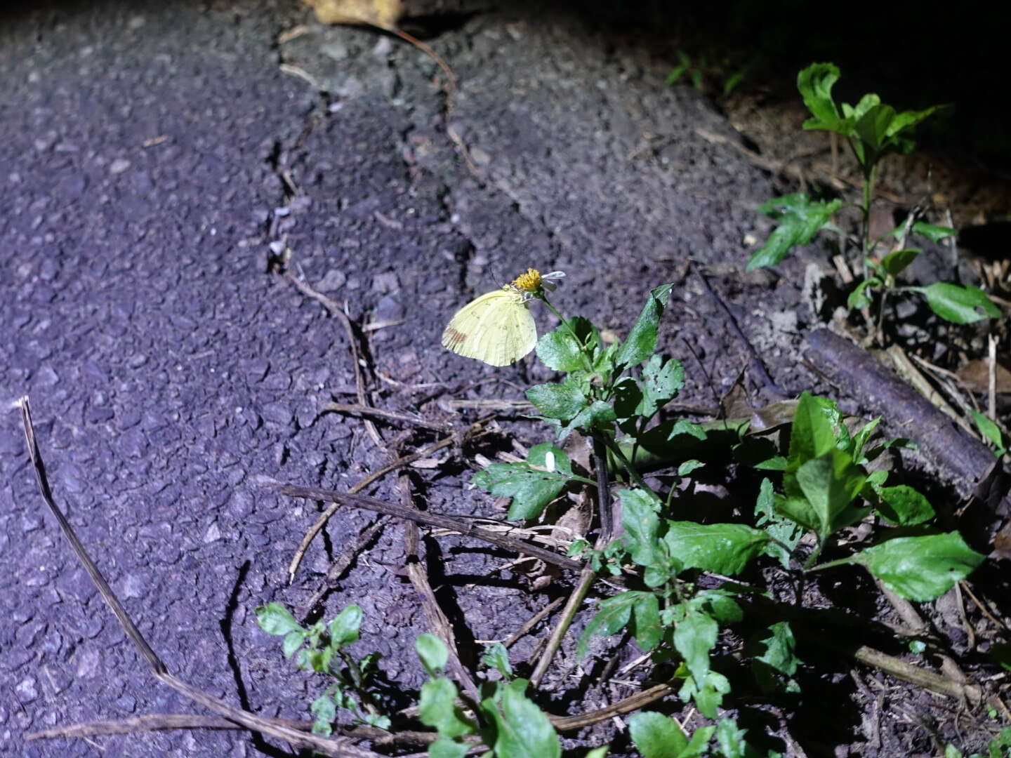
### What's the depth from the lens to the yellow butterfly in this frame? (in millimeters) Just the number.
390

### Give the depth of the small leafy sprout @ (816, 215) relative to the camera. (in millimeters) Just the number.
450

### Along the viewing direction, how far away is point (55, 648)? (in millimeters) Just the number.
367

